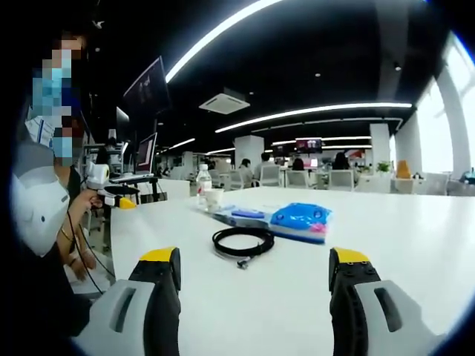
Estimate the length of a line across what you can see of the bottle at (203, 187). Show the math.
True span ~ 17.5 cm
Edges: (203, 164), (203, 208)
Span in the image = 208 - 164 = 44 px
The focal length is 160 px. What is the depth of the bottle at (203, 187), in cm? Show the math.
Distance = focal length * true span / span in the image = 160 * 17.5 / 44 = 63.6 cm
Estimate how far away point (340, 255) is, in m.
0.083
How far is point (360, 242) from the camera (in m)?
0.271
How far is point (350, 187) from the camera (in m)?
2.313
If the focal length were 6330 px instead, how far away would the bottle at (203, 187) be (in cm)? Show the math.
Distance = focal length * true span / span in the image = 6330 * 17.5 / 44 = 2517.6 cm
